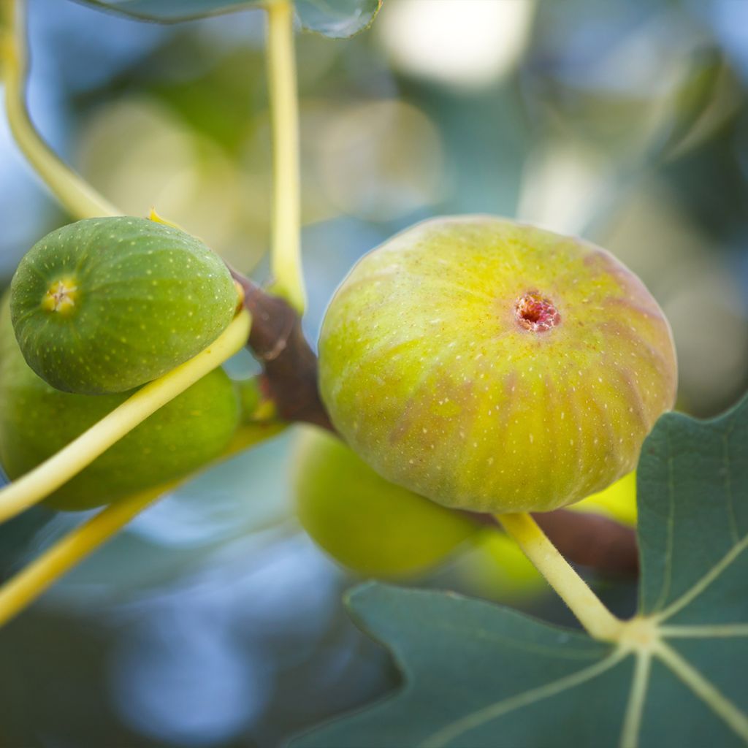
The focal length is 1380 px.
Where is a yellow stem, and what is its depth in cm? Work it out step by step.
Position in the image: (562, 577)
Edge pixels: (507, 514), (615, 640)
Size in the image = sqrt((615 - 507)**2 + (640 - 514)**2) = 166 px
Real size ~ 2.2 cm
Distance from the camera = focal length * real size / size in the image = 1380 * 2.2 / 166 = 18.3 cm
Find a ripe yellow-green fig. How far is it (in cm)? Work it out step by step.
Position in the image: (496, 366)
Edge pixels: (319, 342), (676, 386)
Size in the image = sqrt((676 - 319)**2 + (386 - 342)**2) = 360 px
Real size ~ 4.9 cm
Distance from the camera = focal length * real size / size in the image = 1380 * 4.9 / 360 = 18.8 cm
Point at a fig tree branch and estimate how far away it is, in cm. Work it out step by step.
Position in the image: (310, 407)
Edge pixels: (231, 270), (635, 572)
Size in the image = sqrt((635 - 231)**2 + (572 - 270)**2) = 504 px
Real size ~ 7.8 cm
Distance from the camera = focal length * real size / size in the image = 1380 * 7.8 / 504 = 21.4 cm
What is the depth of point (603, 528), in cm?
23.8
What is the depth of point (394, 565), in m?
0.273
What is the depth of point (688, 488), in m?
0.188
